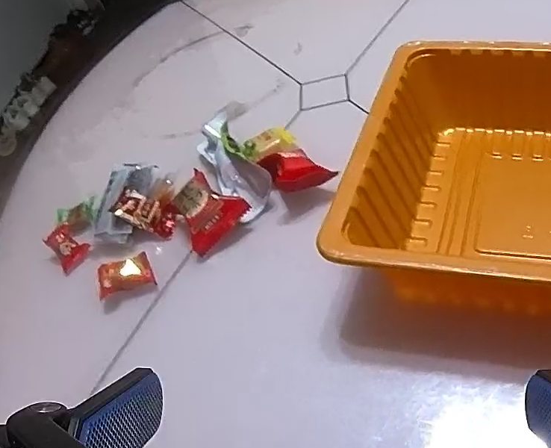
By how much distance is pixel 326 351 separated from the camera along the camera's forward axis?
12.99 inches

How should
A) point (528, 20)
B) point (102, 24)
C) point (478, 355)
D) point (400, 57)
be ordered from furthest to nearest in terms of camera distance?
point (102, 24), point (528, 20), point (400, 57), point (478, 355)

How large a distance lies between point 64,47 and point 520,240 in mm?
2966

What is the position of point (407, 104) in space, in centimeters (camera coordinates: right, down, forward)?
(9.2, -8.6, 38.2)

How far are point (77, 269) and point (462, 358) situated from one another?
321 mm

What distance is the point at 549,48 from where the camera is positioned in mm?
355

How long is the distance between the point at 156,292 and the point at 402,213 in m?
0.189

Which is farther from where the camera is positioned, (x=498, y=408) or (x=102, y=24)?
(x=102, y=24)

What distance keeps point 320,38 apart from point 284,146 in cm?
19.1

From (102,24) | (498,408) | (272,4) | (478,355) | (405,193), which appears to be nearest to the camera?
(498,408)

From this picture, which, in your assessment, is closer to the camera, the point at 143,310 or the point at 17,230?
the point at 143,310

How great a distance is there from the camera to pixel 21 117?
239.1 cm

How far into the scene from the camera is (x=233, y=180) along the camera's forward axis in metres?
0.441

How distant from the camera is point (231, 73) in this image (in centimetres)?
59.8

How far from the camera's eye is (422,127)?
0.402 meters

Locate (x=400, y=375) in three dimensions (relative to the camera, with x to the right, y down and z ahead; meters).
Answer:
(0.070, 0.086, 0.303)

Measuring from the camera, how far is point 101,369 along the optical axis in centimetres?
37.6

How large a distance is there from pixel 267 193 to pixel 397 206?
0.109 m

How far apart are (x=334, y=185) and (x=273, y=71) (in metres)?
0.202

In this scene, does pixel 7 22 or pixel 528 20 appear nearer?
pixel 528 20

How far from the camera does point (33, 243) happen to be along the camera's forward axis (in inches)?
19.91

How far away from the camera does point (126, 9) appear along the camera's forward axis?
3.044 m

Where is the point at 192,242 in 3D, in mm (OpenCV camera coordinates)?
(-61, 13, 409)
